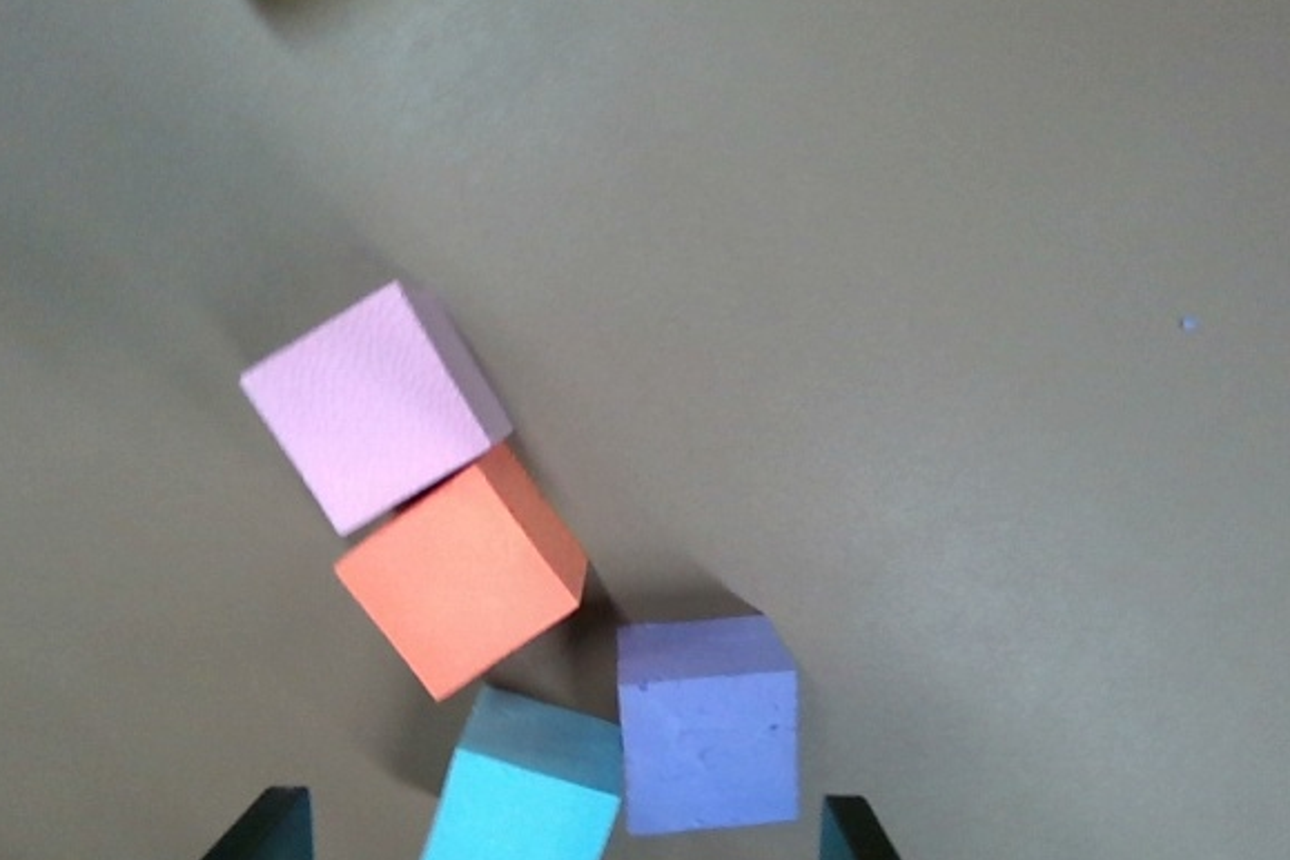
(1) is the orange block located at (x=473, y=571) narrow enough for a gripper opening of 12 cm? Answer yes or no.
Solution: yes
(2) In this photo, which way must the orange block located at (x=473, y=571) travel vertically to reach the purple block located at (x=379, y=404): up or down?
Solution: up
